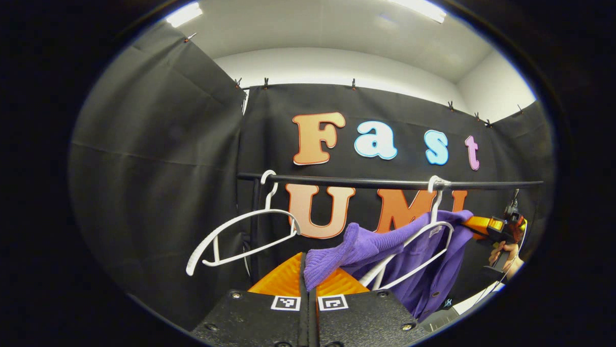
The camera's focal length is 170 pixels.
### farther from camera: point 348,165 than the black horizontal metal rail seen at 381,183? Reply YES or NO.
YES

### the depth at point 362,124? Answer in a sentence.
It's about 0.778 m away.

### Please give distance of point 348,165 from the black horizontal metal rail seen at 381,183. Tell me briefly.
0.502 m or so.

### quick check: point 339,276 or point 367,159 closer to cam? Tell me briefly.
Should be point 339,276.

